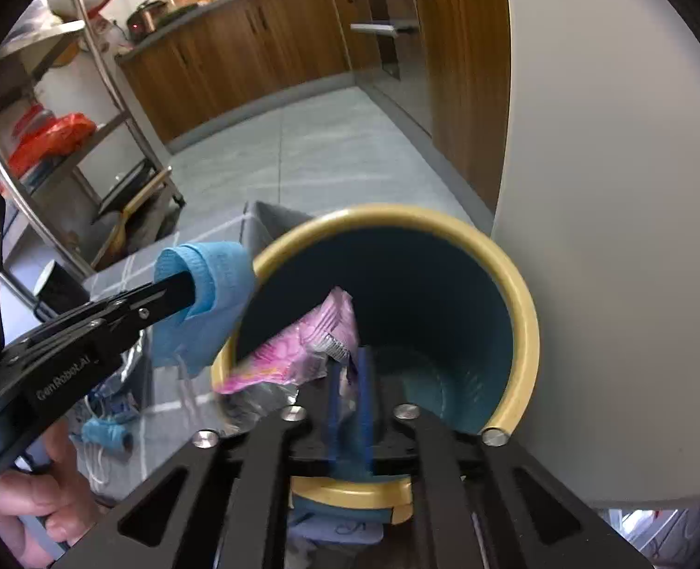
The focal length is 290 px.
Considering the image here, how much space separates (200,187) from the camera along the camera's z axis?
99.4 cm

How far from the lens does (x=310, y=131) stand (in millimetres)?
1048

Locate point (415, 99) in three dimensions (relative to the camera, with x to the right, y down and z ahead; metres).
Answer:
(0.169, -0.480, 0.612)

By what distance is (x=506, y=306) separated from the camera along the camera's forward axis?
19.8 centimetres

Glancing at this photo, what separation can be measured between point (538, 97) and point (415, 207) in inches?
6.13

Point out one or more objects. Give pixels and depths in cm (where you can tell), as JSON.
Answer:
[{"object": "pink wrapper", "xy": [304, 343], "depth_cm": 12.0}, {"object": "metal rack", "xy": [97, 140]}, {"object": "mask", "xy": [211, 296], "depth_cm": 12.2}]

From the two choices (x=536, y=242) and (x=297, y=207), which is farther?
(x=297, y=207)

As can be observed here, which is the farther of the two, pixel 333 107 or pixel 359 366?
pixel 333 107

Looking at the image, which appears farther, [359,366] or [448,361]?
[448,361]

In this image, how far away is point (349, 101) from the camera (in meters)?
1.19

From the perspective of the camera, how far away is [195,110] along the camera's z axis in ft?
4.11

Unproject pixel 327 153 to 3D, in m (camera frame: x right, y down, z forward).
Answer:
(-0.076, -0.445, 0.898)

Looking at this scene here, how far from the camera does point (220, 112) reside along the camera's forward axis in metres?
1.31

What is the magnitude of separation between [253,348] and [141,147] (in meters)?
0.94

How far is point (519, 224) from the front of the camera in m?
0.21

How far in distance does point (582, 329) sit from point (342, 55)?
5.475 feet

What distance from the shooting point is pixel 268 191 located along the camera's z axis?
2.733 ft

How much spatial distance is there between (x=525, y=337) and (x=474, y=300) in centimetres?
8.3
